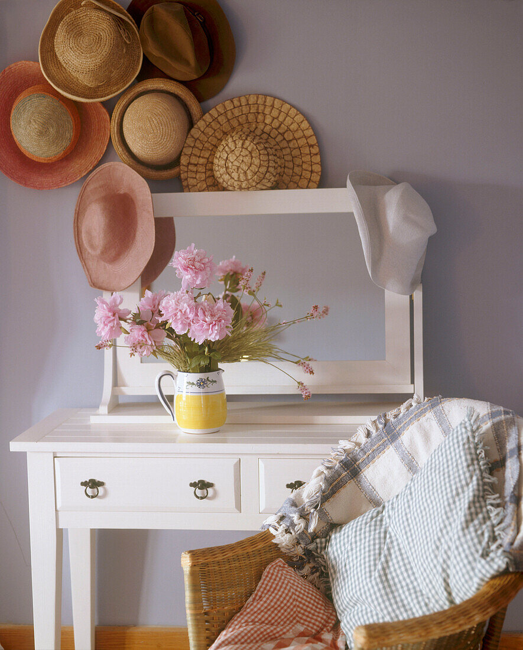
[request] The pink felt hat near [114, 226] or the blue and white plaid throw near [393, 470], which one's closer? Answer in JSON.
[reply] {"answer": "blue and white plaid throw"}
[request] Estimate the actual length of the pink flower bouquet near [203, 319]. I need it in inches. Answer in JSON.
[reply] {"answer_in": 23.4}
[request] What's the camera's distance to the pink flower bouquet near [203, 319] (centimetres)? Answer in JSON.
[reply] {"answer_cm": 212.6}
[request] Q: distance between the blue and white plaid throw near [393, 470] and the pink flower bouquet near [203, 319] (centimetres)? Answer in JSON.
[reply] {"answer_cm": 59.0}
